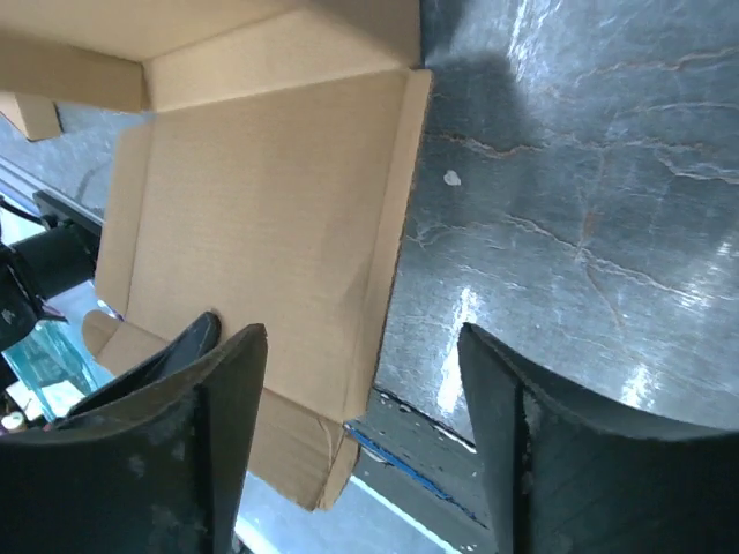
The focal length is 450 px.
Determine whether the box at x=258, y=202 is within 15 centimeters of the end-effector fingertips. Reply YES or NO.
YES
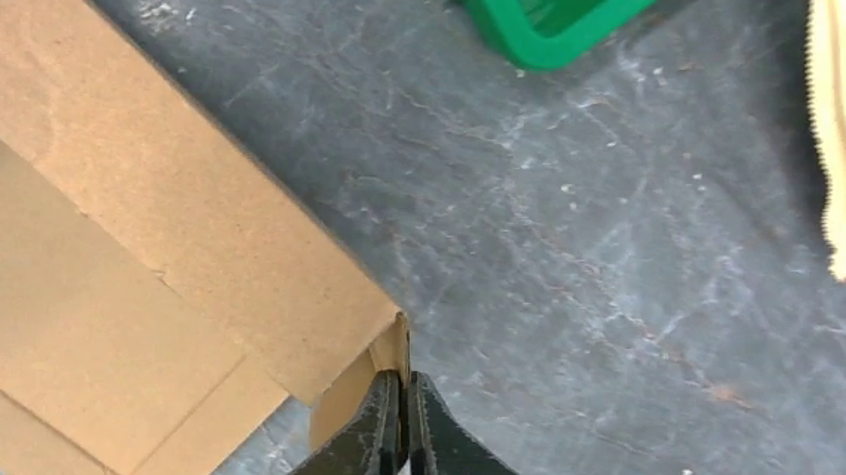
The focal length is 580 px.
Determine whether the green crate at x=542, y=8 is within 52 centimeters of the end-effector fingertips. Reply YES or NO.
YES
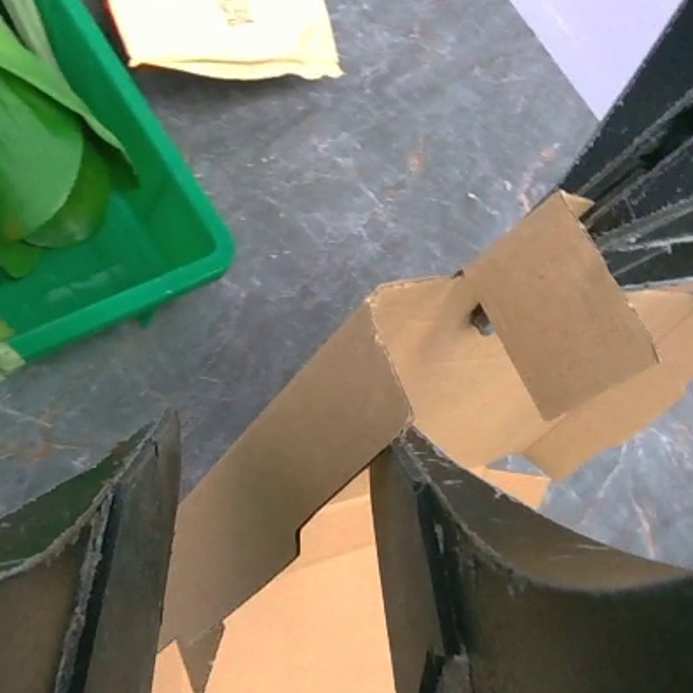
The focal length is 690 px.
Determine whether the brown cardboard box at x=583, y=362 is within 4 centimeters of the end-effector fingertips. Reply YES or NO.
NO
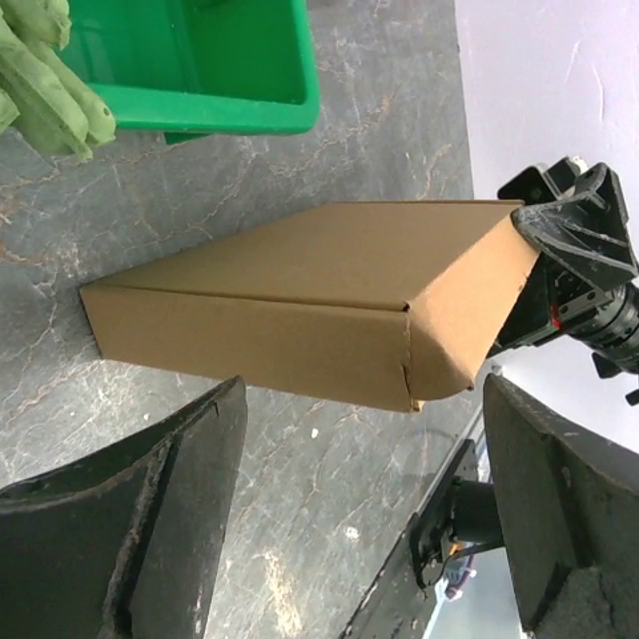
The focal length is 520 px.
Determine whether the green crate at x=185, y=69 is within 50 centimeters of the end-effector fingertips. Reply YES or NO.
YES
